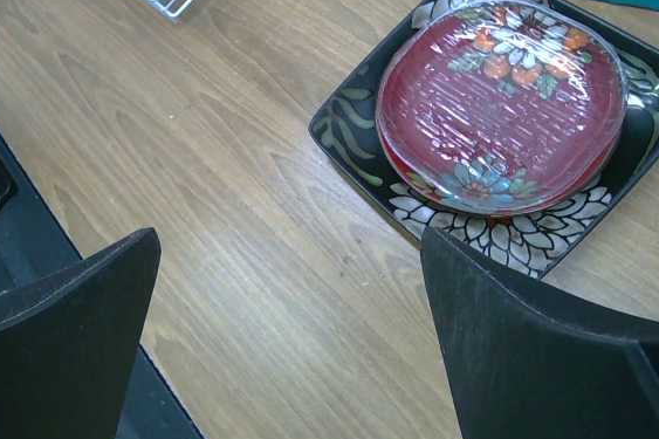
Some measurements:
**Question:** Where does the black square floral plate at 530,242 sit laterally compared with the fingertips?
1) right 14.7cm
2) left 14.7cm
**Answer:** 1)

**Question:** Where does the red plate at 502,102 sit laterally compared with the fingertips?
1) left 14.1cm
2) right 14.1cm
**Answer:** 2)

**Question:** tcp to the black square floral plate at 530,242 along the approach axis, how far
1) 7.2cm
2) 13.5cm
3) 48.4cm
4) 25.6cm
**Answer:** 1)

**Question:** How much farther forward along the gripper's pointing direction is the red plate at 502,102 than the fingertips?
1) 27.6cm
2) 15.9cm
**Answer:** 2)

